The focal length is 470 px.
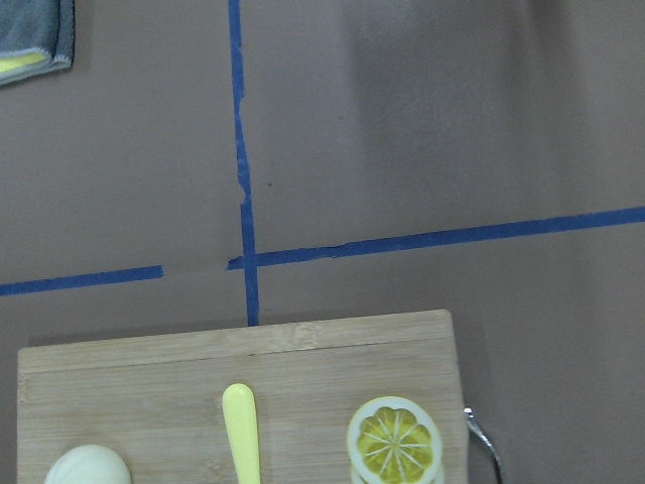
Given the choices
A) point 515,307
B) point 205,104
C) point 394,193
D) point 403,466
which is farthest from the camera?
point 205,104

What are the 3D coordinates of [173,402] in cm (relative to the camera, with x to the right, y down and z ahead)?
(-10.8, 11.7, 33.5)

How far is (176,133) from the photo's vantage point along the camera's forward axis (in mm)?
381

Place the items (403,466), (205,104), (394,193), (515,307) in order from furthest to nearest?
(205,104)
(394,193)
(515,307)
(403,466)

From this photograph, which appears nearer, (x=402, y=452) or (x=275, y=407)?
(x=402, y=452)

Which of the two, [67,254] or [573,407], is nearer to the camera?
[573,407]

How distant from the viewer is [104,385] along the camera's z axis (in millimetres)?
347

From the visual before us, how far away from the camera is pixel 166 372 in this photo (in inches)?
13.35

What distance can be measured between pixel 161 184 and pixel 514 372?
0.978 feet

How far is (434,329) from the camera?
12.06 inches

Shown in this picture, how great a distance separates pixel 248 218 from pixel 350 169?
0.086 metres

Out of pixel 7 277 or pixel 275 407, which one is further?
pixel 7 277

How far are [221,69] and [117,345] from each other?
23.2cm

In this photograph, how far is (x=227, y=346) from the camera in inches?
13.11

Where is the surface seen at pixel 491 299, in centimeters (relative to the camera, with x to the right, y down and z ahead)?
(11.4, 4.1, 31.8)

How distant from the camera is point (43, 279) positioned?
0.386m

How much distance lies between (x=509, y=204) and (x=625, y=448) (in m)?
0.171

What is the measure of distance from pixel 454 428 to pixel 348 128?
22.1cm

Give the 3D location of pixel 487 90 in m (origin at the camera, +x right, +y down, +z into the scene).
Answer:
(0.118, -0.109, 0.338)

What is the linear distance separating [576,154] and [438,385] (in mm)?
184

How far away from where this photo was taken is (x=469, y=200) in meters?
0.330

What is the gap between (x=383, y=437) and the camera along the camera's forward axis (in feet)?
0.980

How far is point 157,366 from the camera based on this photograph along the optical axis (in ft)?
1.120
